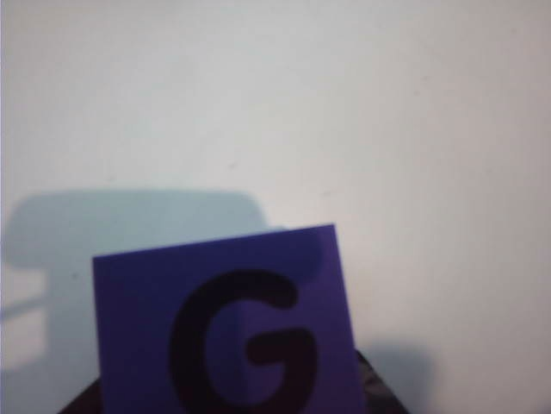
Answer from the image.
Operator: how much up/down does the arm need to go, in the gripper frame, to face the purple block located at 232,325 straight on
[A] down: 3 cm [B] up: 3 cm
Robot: [B] up: 3 cm
